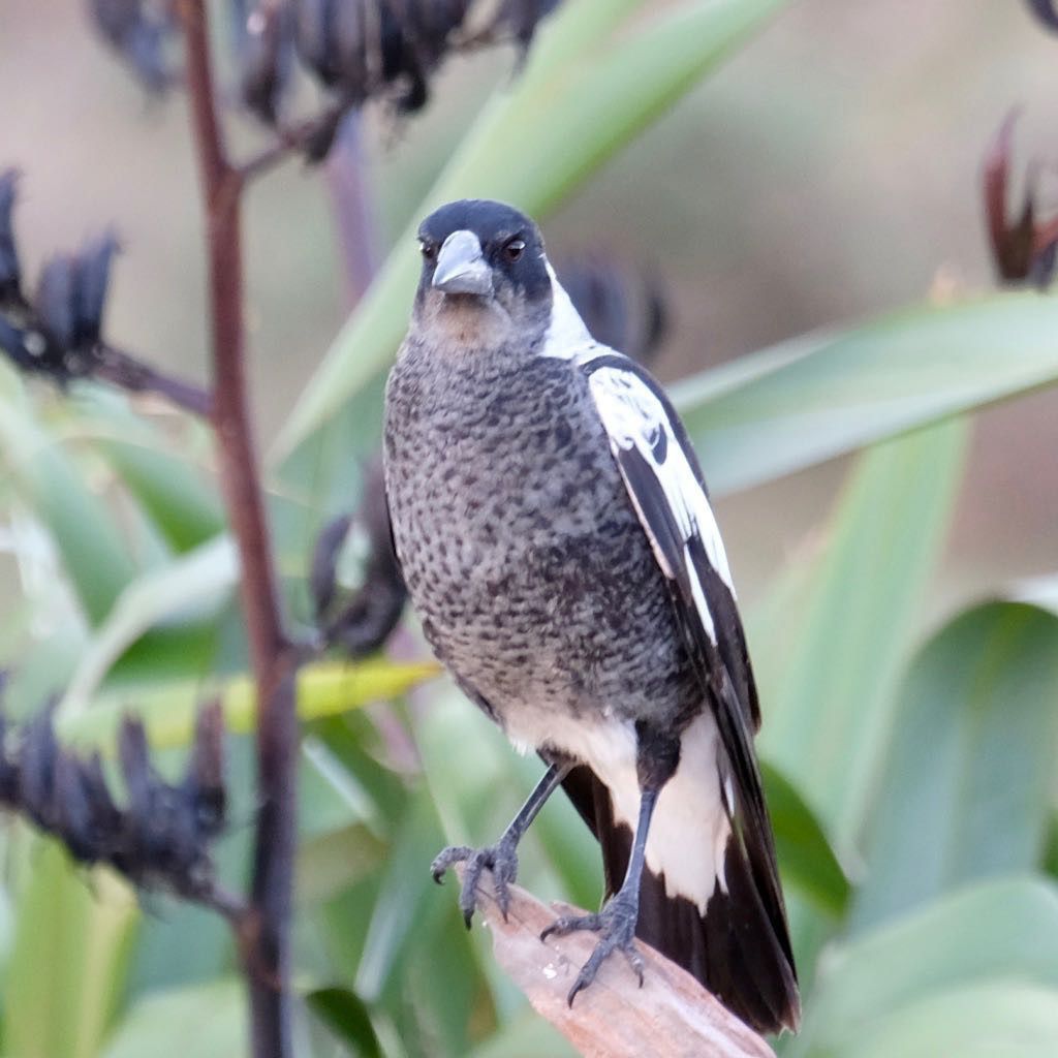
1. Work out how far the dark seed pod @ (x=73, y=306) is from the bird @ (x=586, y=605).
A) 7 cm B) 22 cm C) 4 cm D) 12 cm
B)
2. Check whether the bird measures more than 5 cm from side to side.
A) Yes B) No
A)
